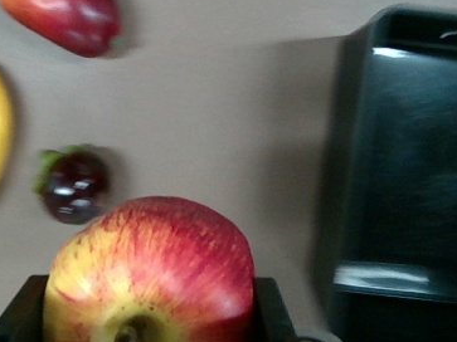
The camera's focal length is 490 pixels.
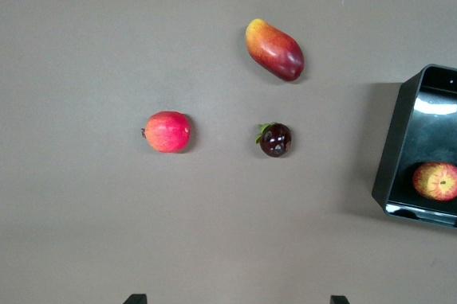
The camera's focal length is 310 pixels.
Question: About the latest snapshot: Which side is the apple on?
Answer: right

